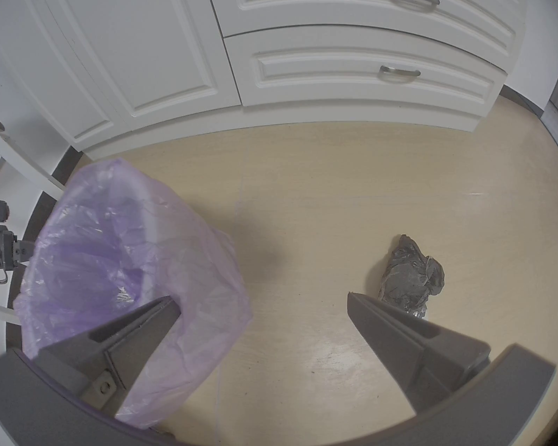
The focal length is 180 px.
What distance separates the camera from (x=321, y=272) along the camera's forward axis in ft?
1.030

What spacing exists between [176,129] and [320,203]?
501mm

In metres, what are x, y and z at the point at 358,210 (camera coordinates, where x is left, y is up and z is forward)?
(-0.162, 0.023, 0.356)

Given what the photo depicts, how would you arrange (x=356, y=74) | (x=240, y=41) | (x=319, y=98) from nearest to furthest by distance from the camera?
(x=240, y=41) → (x=356, y=74) → (x=319, y=98)

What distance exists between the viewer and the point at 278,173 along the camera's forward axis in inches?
16.26

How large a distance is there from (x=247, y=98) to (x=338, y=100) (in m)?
0.239

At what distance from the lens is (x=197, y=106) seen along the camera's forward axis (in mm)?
406

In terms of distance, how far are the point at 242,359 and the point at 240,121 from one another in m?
0.571

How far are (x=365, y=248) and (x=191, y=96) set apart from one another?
21.56 inches

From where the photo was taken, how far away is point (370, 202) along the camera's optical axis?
14.17 inches

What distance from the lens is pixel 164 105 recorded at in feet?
1.279

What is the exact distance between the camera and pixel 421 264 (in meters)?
0.254

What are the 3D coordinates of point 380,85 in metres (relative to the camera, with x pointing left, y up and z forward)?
(-0.263, 0.330, 0.347)

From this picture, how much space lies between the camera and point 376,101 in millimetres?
394

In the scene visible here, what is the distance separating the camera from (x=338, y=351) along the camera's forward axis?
10.13 inches

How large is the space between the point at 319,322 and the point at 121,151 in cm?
87.7

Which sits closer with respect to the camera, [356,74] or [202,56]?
[202,56]

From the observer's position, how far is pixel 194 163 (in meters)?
0.458

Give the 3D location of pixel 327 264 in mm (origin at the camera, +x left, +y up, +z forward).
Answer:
(-86, -75, 319)

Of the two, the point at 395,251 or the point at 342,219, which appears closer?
the point at 395,251

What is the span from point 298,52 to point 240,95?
17.9 cm

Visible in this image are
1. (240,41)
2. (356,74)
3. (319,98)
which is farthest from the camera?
(319,98)

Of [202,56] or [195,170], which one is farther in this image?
[195,170]
